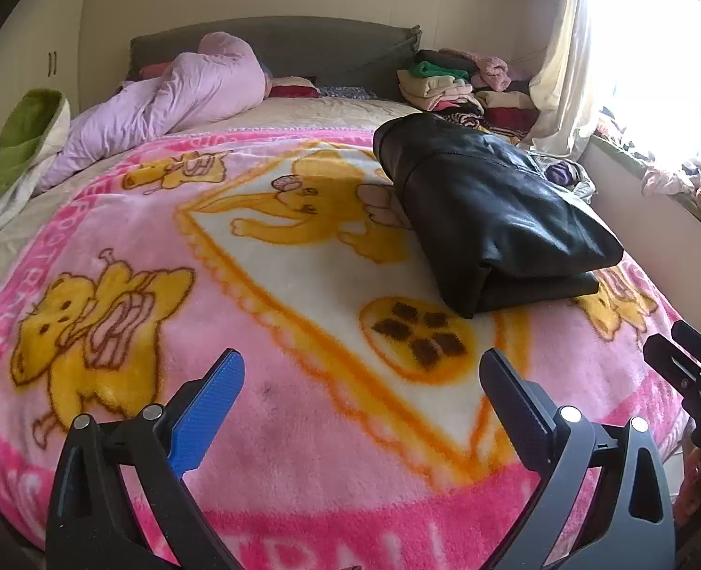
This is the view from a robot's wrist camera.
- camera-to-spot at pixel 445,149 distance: 0.268 m
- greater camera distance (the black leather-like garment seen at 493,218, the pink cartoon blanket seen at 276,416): the black leather-like garment
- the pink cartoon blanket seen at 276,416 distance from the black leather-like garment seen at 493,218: 0.200 m
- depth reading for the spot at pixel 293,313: 0.207 m
